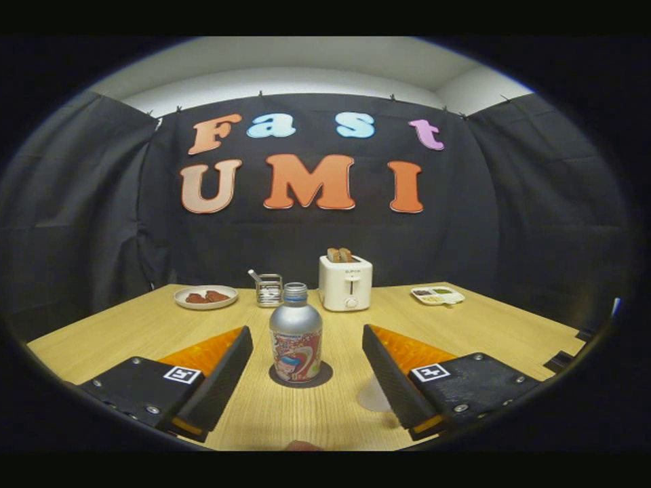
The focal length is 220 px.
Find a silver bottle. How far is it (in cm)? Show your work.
Pixel: (296, 334)
Edge pixels: (270, 332), (322, 332)
Span in the image = 322 - 270 = 52 px
Actual span: about 6.4 cm
Distance = focal length * actual span / span in the image = 220 * 6.4 / 52 = 27.1 cm
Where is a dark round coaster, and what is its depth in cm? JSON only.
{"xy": [326, 374], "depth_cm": 29.3}
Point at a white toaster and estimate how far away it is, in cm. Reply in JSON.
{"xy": [344, 283], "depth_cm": 52.7}
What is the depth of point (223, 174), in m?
0.826
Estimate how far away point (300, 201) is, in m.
0.820
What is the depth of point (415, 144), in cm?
75.1
